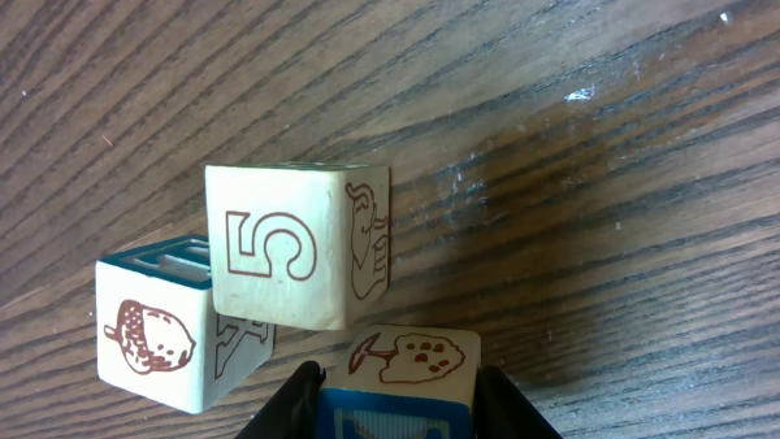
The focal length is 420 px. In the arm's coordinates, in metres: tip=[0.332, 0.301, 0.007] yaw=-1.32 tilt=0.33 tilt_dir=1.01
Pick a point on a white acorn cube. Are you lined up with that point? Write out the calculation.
White acorn cube: pixel (180, 351)
Where the gripper would land: (411, 386)
Error right in the image ≈ -0.048 m
Error up in the image ≈ 0.008 m
Image right, in the arm's axes = (cos(yaw), sin(yaw)) = (cos(-1.32), sin(-1.32)) = (0.248, -0.969)
Image up, in the arm's axes = (-sin(yaw), cos(yaw)) = (0.969, 0.248)
Move = error right × image right + error up × image up = -0.048 × (0.248, -0.969) + 0.008 × (0.969, 0.248) = (-0.004, 0.048) m
Goal = tip + move = (0.332, 0.301) + (-0.004, 0.048) = (0.328, 0.349) m
Length of the move = √((-0.004)² + 0.048²) = 0.048 m
Lined up (within 0.02 m)? 0.048 ≥ 0.02, so no
